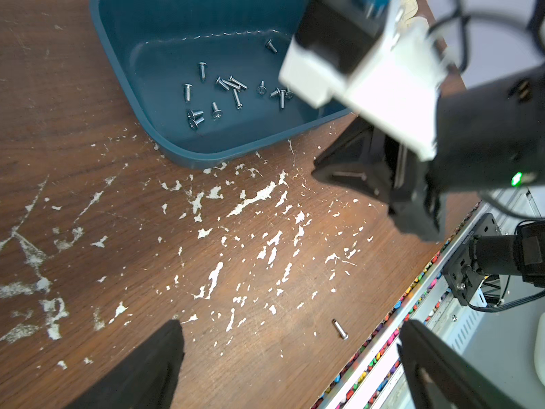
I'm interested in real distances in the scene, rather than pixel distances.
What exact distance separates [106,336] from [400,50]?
0.272m

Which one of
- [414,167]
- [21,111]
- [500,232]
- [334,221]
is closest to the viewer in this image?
[414,167]

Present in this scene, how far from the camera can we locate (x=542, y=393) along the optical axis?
16.09 inches

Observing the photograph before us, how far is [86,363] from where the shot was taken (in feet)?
0.636

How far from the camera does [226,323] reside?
0.770 ft

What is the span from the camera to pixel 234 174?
0.262m

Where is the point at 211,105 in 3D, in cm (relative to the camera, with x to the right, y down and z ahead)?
(-6.8, -10.4, 26.2)

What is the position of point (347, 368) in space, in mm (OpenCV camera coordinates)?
(93, 188, 277)

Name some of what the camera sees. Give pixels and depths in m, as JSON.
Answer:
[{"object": "dark teal storage box", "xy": [128, 89], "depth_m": 0.175}]

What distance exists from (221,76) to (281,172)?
126 millimetres

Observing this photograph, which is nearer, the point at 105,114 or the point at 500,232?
the point at 105,114

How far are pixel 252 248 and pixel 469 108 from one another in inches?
8.33

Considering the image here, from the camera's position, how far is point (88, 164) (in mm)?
216

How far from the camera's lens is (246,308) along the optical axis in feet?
0.800

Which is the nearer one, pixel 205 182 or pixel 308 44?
pixel 308 44

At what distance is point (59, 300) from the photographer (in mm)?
195

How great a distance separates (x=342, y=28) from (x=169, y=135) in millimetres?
205

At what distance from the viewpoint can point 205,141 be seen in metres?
0.253
